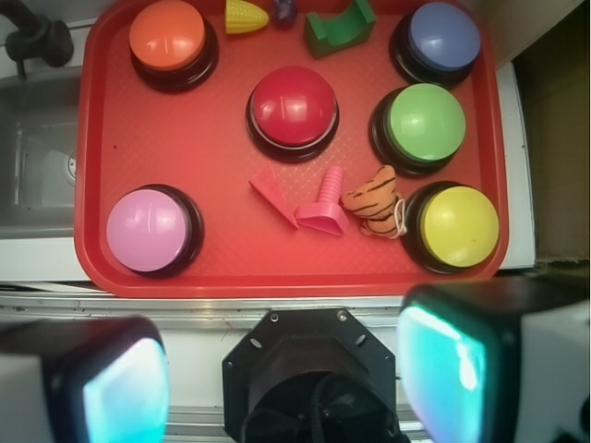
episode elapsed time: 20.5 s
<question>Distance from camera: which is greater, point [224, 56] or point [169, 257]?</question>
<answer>Looks like point [224, 56].</answer>
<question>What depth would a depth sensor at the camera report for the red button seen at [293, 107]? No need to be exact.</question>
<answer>The camera is 10 in from the red button seen at [293, 107].</answer>
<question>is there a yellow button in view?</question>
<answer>Yes, there's a yellow button on a black base.</answer>
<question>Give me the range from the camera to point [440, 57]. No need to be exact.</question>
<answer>11 in from the camera.</answer>
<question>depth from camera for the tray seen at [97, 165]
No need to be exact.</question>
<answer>The tray seen at [97, 165] sits about 11 in away.</answer>
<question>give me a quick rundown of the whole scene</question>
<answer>A red tray holds six round push buttons on black bases, in orange, red, blue, green, yellow and pink. Between and above them are small toys, including a green arch block, a pink screw, a red wedge, a yellow corn cob and an orange striped plush. A grey sink with a dark faucet is on the left, and the gripper shows along the bottom edge.</answer>
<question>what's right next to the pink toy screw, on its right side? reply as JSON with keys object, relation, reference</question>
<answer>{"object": "orange striped plush", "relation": "right of", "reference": "pink toy screw"}</answer>
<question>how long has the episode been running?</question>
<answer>The episode has been running for 20.5 s.</answer>
